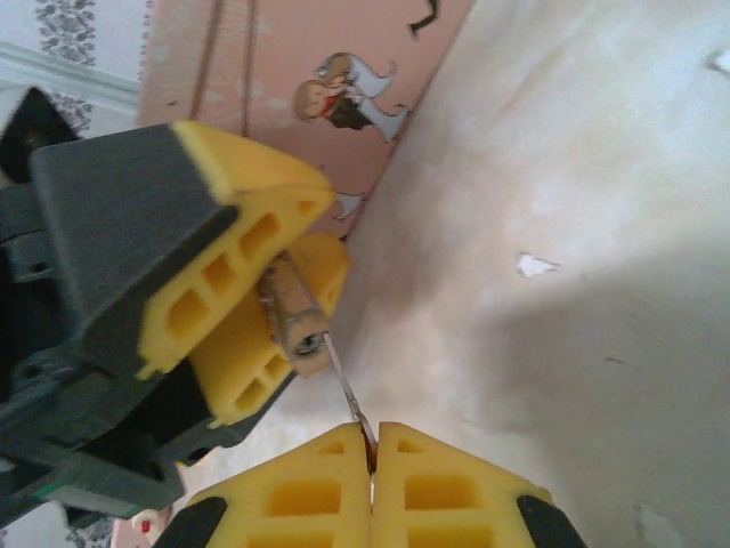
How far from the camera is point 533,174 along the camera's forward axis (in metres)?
0.107

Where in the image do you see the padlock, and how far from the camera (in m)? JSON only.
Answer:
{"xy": [294, 306], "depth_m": 0.101}

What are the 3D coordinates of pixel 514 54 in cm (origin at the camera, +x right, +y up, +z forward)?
(4.0, 5.9, 11.8)

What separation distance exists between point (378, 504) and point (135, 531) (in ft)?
1.798

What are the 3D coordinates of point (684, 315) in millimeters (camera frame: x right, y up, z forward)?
(53, -6, 74)

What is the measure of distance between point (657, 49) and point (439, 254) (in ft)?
0.232

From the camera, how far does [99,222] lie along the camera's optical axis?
0.291ft

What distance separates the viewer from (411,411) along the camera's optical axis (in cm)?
13.8

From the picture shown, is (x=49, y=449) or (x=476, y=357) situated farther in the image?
(x=476, y=357)

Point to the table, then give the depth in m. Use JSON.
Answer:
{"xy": [548, 228], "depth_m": 0.101}

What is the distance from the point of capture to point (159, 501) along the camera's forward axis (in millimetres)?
122

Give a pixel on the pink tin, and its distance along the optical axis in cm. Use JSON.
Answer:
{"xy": [262, 80], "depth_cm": 13.0}

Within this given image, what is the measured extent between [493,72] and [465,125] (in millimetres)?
16

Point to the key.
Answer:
(348, 393)

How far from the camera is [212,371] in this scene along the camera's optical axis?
124 millimetres

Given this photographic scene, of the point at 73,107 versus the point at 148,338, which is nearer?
the point at 148,338

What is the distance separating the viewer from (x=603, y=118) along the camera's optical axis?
92 millimetres

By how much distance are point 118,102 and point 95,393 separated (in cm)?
82.6

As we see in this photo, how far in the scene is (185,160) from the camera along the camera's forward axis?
3.88 inches

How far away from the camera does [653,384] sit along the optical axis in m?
0.077

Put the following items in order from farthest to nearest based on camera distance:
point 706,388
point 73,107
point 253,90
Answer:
point 73,107, point 253,90, point 706,388
